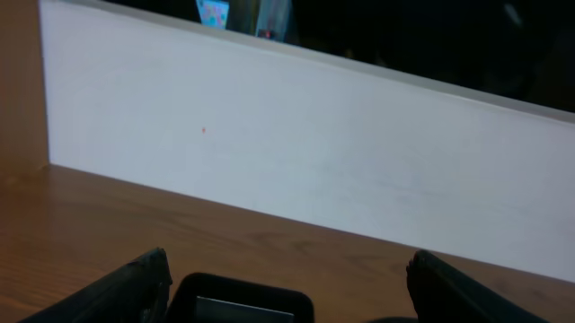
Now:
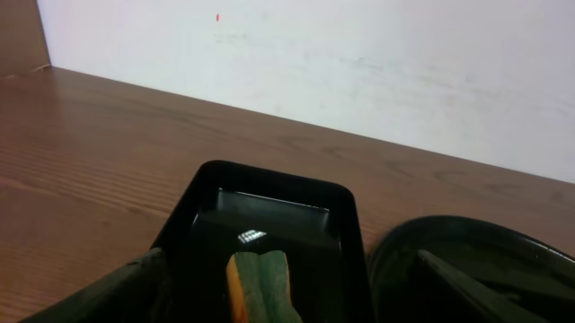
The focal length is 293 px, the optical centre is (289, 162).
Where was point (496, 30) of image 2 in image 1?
[432, 147]
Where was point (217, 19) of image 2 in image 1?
[204, 131]
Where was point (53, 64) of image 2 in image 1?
[51, 161]
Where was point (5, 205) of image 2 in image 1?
out of view
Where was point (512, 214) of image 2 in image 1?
hidden
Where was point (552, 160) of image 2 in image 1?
[494, 249]
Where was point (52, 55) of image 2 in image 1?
[52, 154]
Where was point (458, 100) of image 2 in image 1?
[409, 199]
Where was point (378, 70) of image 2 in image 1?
[340, 175]
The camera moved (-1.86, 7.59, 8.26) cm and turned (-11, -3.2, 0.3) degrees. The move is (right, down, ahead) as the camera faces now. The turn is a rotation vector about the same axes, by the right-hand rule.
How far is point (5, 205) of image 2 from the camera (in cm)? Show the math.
Same point in image 1: out of view, so can't triangulate
Estimated depth ≈ 29.5 cm
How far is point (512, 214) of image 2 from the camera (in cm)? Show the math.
Same point in image 1: hidden, so can't triangulate
Estimated depth ≈ 46.7 cm
